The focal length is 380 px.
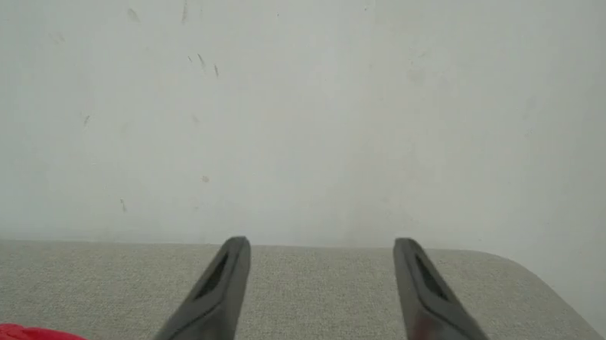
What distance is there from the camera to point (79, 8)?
1.546ft

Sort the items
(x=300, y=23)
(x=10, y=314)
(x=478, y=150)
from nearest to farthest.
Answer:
(x=10, y=314) < (x=300, y=23) < (x=478, y=150)

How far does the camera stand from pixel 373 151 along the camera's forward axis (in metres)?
0.551

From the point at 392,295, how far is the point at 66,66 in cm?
48.5

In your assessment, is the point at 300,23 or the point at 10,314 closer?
the point at 10,314

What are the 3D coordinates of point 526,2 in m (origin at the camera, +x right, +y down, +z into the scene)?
(0.285, -0.214, 0.479)

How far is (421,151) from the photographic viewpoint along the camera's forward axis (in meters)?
0.552

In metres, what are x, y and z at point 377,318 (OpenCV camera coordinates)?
(0.067, 0.135, 0.330)

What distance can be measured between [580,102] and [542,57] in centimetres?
9.5

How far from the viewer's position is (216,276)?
0.294 feet

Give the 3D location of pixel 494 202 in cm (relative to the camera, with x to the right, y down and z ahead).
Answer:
(30.5, 5.1, 58.3)

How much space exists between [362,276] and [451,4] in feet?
1.166

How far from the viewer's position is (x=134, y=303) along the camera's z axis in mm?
335

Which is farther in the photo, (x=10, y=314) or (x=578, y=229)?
(x=578, y=229)

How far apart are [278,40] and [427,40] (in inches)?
7.52

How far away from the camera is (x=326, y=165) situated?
55.8 centimetres

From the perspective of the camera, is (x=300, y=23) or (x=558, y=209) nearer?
(x=300, y=23)

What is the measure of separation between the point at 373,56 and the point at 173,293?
1.212 feet

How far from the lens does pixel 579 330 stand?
0.343 metres

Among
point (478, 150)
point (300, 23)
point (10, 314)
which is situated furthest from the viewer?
point (478, 150)

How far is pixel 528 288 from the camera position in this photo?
16.22 inches

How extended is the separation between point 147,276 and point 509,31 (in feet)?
1.729

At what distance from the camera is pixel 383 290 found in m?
0.377
